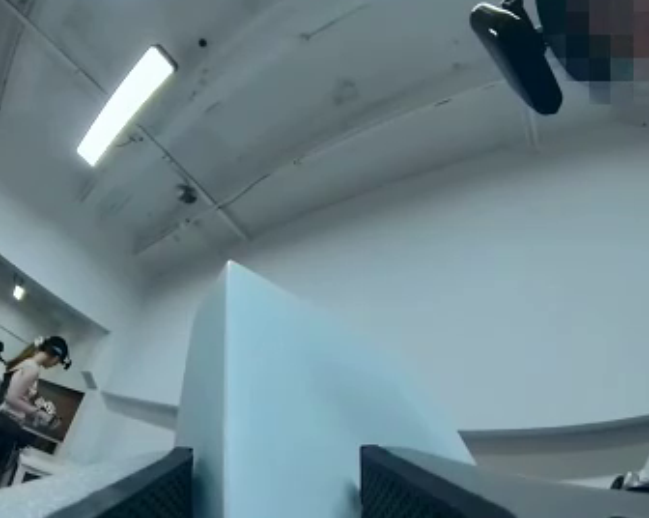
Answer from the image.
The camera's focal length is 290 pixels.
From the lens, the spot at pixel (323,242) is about 1.94 metres away.
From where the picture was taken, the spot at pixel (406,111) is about 1.65 metres away.
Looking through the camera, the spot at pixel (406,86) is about 1.73 metres away.
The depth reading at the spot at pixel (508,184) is 1.48 metres.
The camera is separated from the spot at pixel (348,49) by 1.64 metres.
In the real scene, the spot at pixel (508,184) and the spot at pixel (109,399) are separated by 3.61 metres, point to point.
